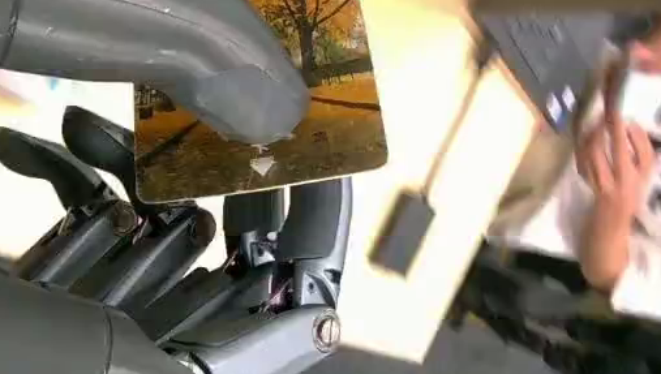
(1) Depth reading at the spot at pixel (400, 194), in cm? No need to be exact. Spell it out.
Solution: Fifty-three centimetres
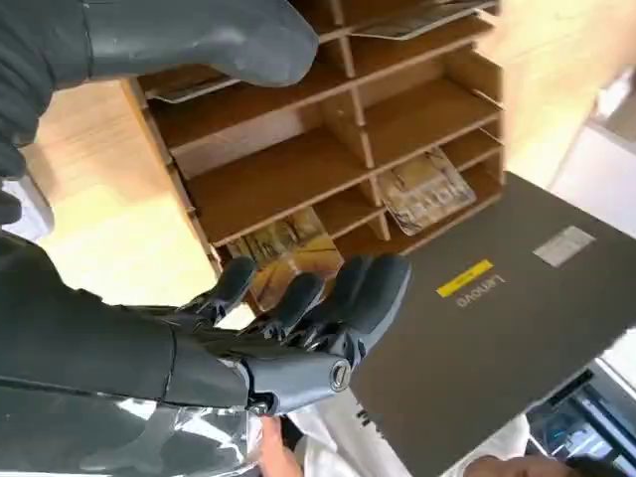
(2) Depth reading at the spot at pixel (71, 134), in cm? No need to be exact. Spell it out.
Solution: Twenty-six centimetres
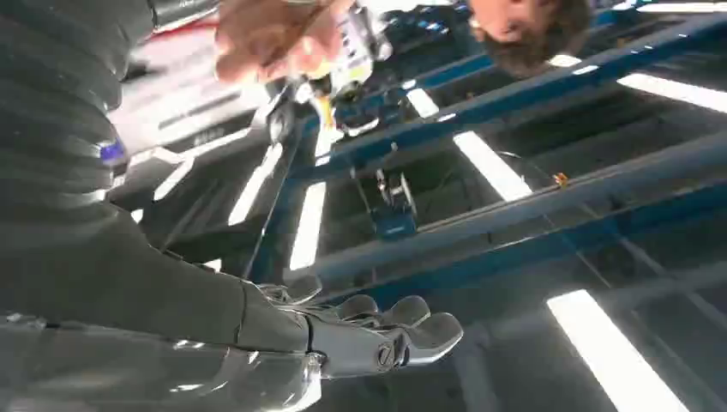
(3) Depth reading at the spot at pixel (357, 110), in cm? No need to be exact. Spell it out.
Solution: Two hundred forty-nine centimetres
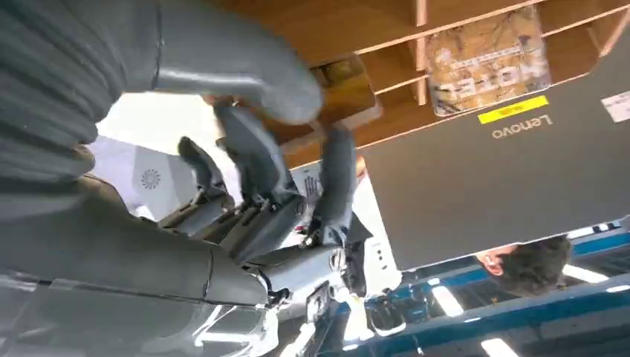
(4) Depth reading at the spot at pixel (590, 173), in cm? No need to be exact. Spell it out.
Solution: Thirty-three centimetres
